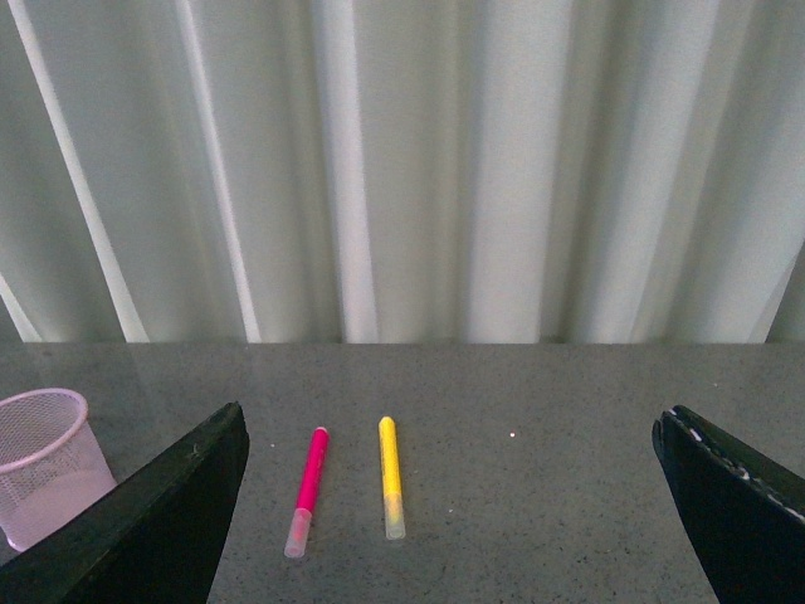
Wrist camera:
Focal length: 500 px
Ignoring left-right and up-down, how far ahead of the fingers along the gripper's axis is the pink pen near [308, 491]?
roughly 220 millimeters

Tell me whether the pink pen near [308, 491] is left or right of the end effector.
left

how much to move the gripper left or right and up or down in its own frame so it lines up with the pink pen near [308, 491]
left 90 millimeters; down 285 millimeters

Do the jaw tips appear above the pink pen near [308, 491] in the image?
yes

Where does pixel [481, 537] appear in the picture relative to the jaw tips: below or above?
below

